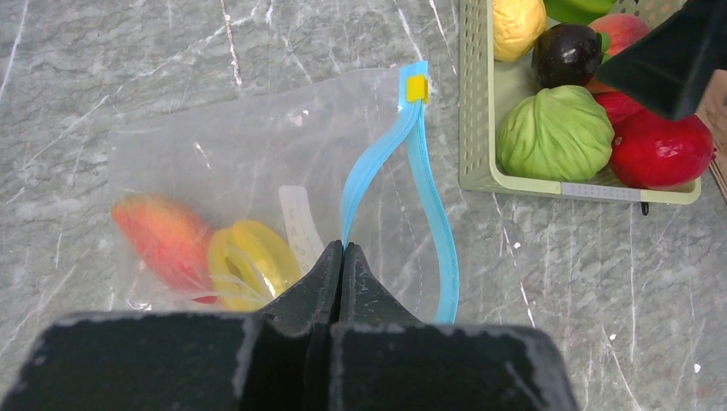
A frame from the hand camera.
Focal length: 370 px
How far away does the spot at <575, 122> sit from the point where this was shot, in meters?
0.311 m
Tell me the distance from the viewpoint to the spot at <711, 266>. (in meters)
0.422 m
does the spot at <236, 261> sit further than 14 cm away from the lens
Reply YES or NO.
YES
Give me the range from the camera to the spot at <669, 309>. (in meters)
0.404 m
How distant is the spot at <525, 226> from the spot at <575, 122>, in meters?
0.122 m
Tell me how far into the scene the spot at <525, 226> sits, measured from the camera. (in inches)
15.4 in
